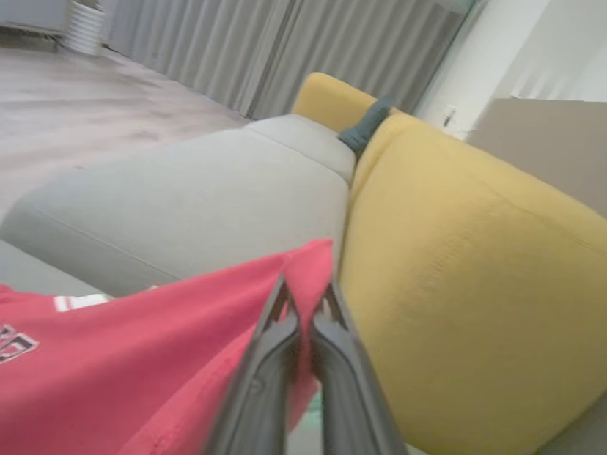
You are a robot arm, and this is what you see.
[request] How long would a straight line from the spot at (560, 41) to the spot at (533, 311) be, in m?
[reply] approximately 1.51 m
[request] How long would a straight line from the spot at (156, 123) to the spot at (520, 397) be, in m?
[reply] approximately 2.32 m
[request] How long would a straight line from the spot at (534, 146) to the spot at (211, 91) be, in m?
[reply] approximately 3.24 m
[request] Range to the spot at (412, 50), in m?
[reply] approximately 3.25 m
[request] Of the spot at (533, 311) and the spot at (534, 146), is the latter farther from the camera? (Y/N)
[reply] Y
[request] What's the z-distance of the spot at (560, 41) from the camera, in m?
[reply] approximately 1.42 m
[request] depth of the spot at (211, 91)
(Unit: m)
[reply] approximately 3.62 m
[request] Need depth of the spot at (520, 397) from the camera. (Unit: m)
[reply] approximately 0.44 m
